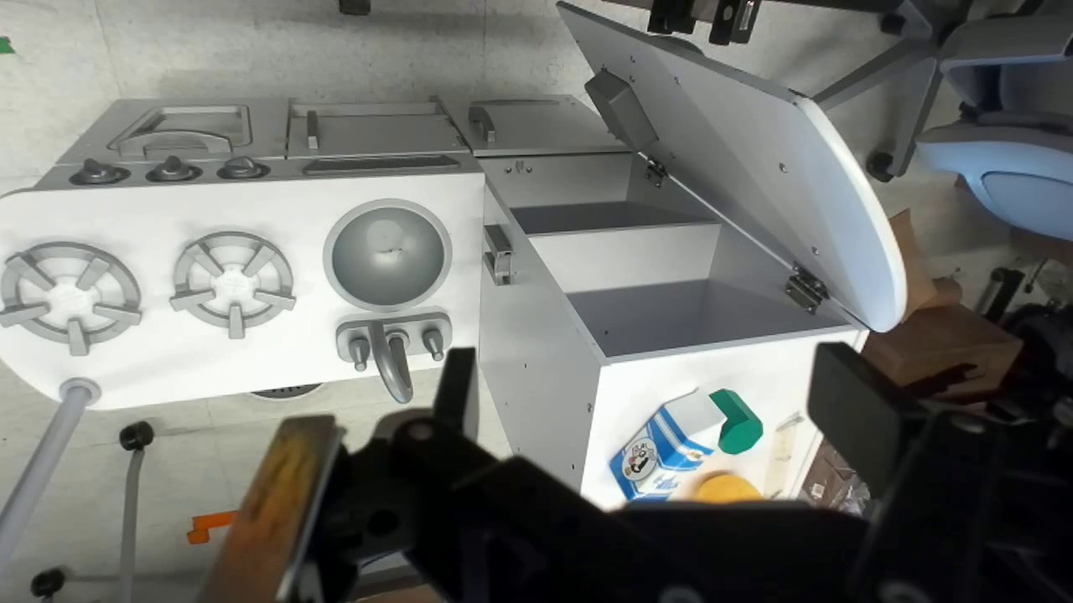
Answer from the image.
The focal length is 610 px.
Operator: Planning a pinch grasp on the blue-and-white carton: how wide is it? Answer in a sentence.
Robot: The estimated width of the blue-and-white carton is 5 cm.
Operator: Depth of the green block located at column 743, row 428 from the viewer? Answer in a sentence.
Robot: Relative to the camera, the green block located at column 743, row 428 sits at a depth of 51 cm.
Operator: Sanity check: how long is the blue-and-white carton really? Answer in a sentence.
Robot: Measured end to end, the blue-and-white carton is approximately 11 cm.
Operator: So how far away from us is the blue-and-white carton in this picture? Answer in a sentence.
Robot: The blue-and-white carton lies at roughly 50 cm from the camera.
